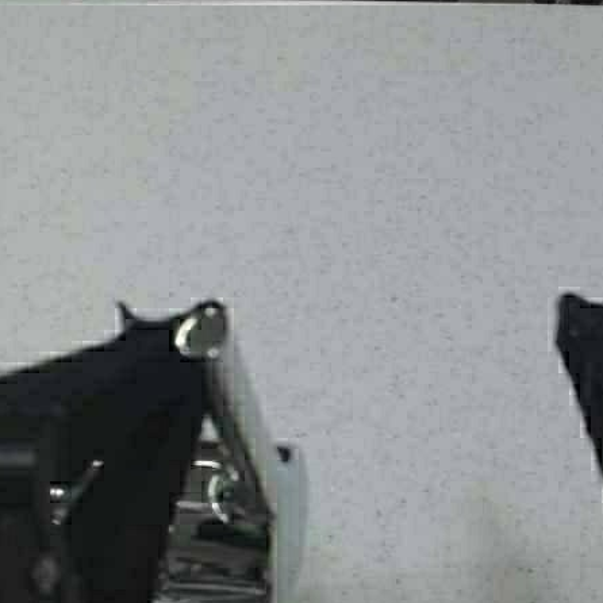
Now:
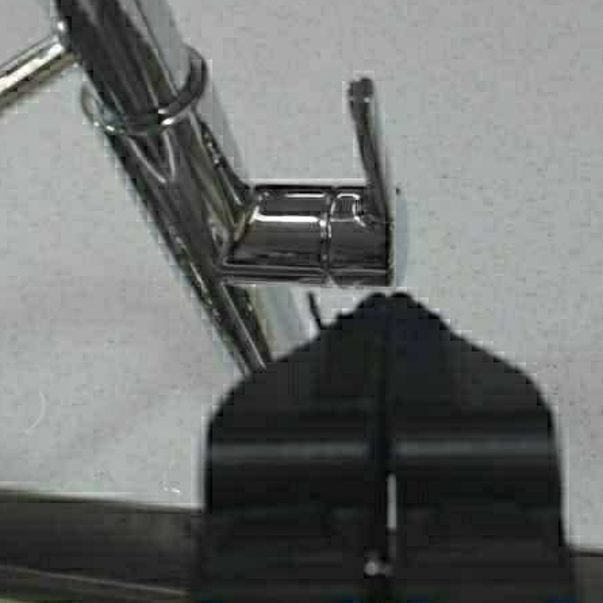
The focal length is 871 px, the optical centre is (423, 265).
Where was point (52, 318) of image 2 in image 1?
out of view
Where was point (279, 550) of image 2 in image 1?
on the gripper
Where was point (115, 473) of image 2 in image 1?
out of view
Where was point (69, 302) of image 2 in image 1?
out of view
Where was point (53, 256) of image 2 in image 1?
out of view
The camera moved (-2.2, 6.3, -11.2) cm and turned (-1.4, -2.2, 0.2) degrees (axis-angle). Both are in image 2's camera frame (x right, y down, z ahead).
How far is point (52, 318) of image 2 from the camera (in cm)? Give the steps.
In image 1: out of view, so can't triangulate
Depth by eye ≈ 29.0 cm
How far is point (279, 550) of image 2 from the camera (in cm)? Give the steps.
In image 1: it moves with the camera, so can't triangulate
Depth by eye ≈ 7.6 cm
